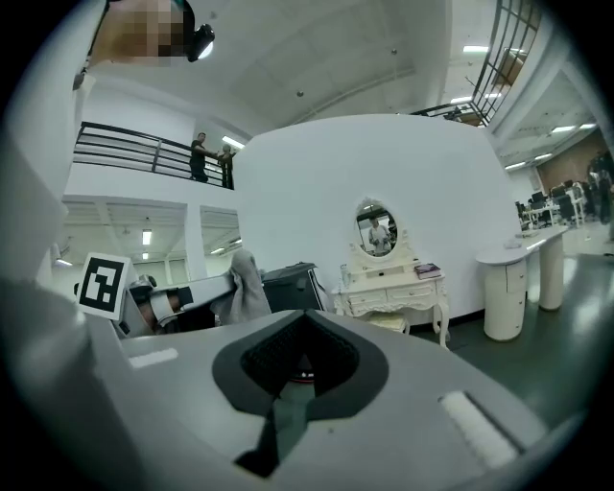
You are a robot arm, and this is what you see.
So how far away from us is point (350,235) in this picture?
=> 1.59 meters.
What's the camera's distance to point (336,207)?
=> 1.67 meters.
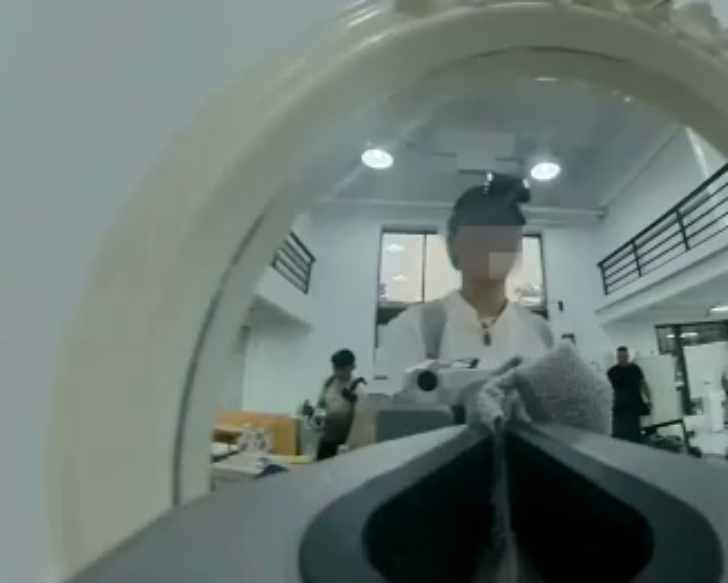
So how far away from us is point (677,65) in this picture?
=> 0.14 meters.
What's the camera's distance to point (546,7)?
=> 0.15 meters.
